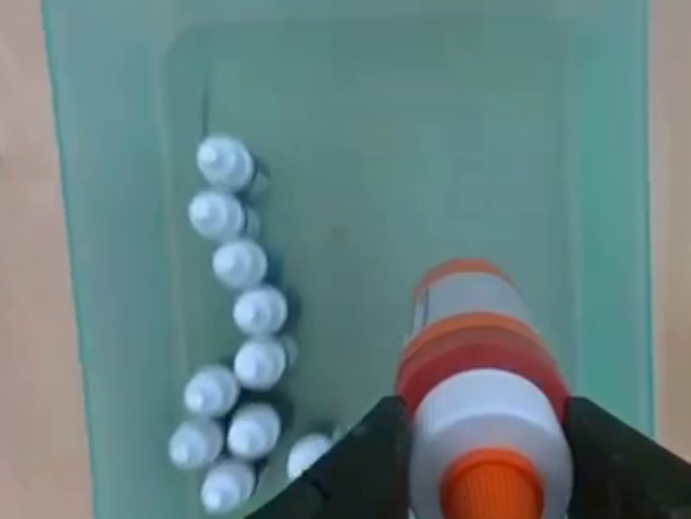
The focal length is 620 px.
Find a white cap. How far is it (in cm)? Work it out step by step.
Position in the image: (214, 389)
Opposite edges: (184, 392), (239, 392)
Size in the image = 239 − 184 = 55 px
Physical size ≈ 1.9 cm
Distance = focal length × physical size / size in the image = 620 × 1.9 / 55 = 21.4 cm
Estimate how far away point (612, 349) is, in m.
0.262
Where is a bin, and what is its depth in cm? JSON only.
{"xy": [436, 116], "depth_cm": 25.2}
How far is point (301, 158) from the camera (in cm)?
25.3
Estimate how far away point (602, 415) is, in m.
0.097
